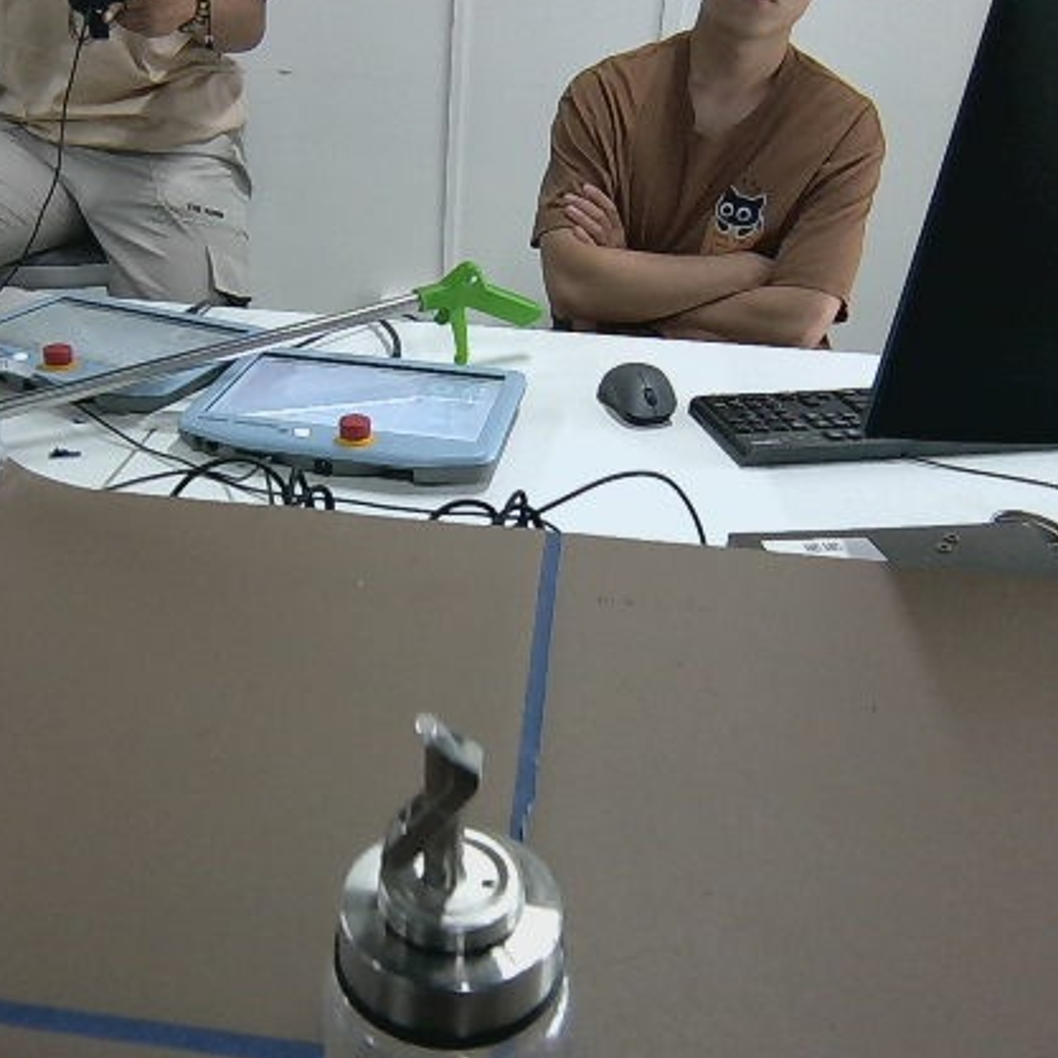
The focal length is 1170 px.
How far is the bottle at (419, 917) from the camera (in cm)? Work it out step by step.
Actual span ~ 5.0 cm
Edge pixels: (341, 917), (561, 917)
Span in the image = 561 - 341 = 220 px
Depth = focal length * actual span / span in the image = 1170 * 5.0 / 220 = 26.6 cm
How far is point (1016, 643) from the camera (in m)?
0.661
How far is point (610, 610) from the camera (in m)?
0.680
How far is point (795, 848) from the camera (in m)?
0.514
